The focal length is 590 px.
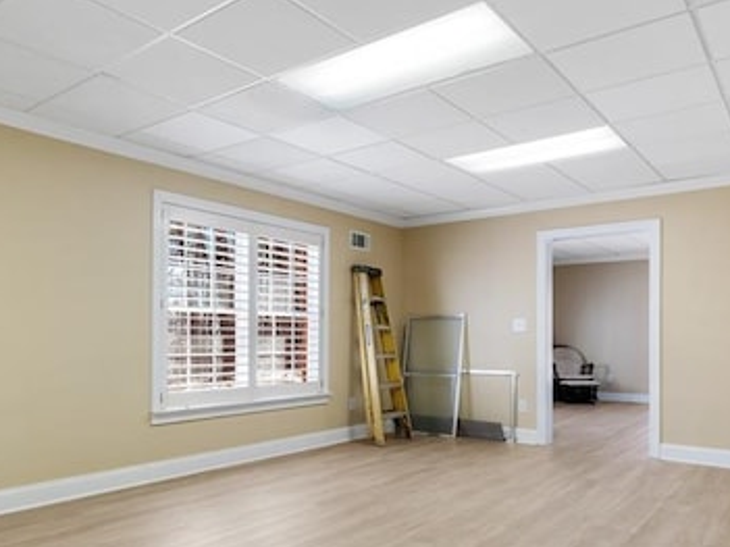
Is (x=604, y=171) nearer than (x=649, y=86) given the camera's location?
No

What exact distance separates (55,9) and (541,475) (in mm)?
4481

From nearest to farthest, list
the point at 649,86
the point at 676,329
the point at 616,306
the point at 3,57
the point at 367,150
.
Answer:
the point at 3,57
the point at 649,86
the point at 367,150
the point at 676,329
the point at 616,306

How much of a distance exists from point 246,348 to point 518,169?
2.77m

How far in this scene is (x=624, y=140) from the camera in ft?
14.7

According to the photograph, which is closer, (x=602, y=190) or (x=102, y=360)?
(x=102, y=360)

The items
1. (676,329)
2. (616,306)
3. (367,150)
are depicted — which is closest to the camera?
(367,150)

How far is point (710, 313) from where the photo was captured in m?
5.47

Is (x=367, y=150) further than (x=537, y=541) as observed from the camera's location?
Yes

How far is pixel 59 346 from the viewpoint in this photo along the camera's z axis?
3.81m

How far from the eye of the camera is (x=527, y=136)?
4.32 meters

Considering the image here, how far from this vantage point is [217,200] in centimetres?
501

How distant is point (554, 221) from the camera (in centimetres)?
632

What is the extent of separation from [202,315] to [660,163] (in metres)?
3.88

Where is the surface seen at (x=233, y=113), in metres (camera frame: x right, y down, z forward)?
(-0.84, -0.99, 3.80)

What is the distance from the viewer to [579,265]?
1124 cm

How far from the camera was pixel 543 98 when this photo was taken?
367cm

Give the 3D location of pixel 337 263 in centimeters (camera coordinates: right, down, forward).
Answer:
(-31, -9, 632)

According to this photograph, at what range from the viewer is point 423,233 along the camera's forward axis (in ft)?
23.6

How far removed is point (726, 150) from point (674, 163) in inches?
14.9

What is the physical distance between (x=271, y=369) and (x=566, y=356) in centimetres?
716

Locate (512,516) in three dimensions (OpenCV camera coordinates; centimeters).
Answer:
(91, 152, 362)

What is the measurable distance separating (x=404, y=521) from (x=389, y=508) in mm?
274
